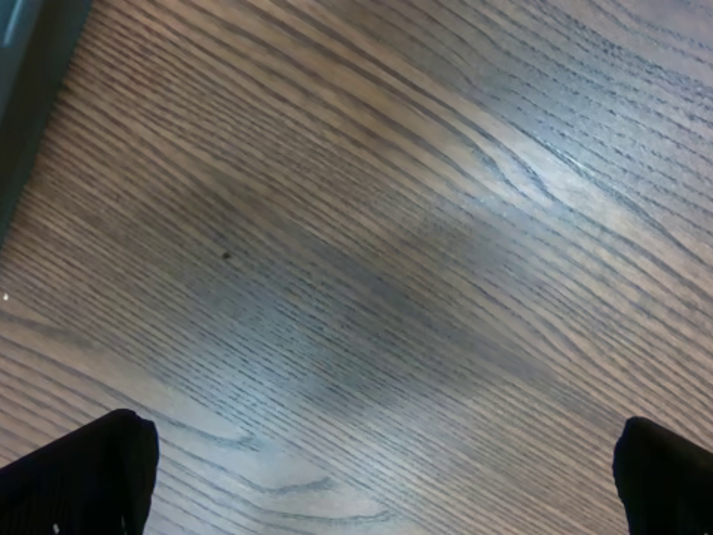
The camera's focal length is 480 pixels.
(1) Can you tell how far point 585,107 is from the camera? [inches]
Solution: 6.5 inches or so.
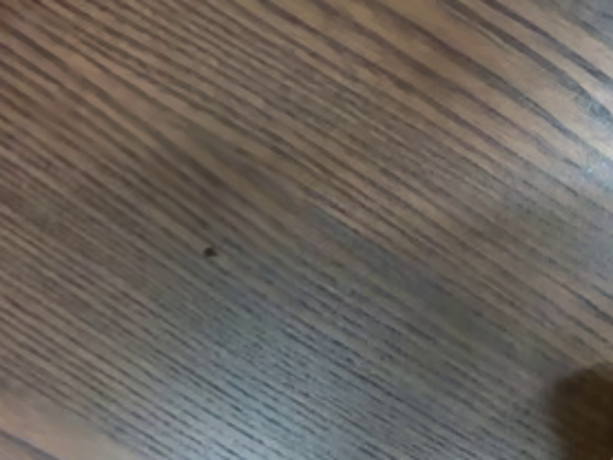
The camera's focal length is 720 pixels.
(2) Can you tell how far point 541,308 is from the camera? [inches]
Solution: 7.1 inches or so.
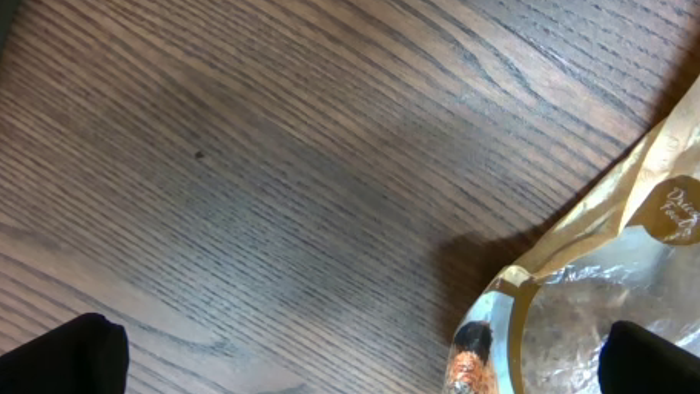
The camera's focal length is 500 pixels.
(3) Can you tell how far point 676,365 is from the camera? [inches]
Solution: 3.0 inches or so.
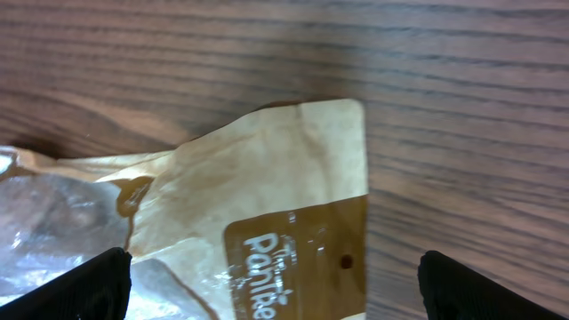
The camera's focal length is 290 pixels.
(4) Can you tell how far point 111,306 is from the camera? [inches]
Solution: 3.3 inches or so.
